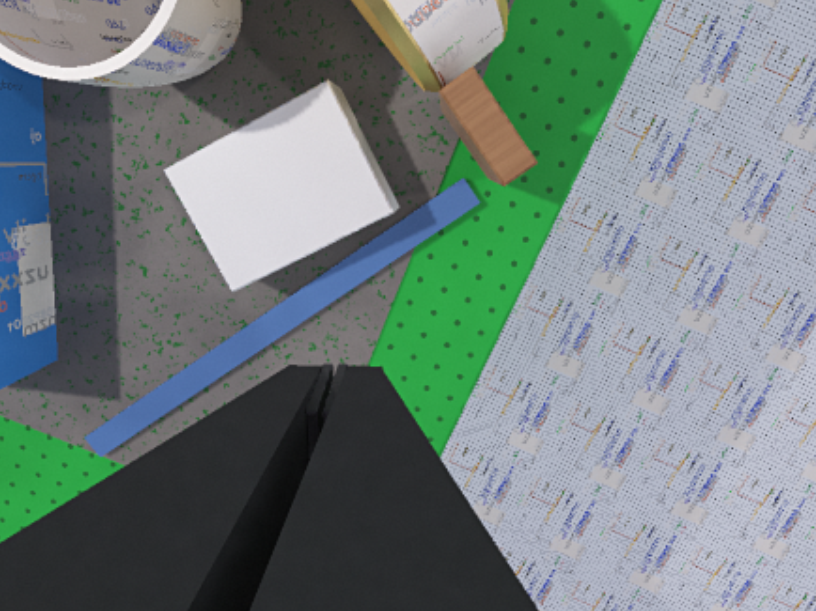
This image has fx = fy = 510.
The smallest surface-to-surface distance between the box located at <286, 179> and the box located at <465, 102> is 3.4 centimetres.
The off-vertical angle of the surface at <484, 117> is 90°.
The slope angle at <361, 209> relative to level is 0°.
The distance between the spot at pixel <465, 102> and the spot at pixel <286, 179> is 8.4 centimetres.
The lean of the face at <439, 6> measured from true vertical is 49°.
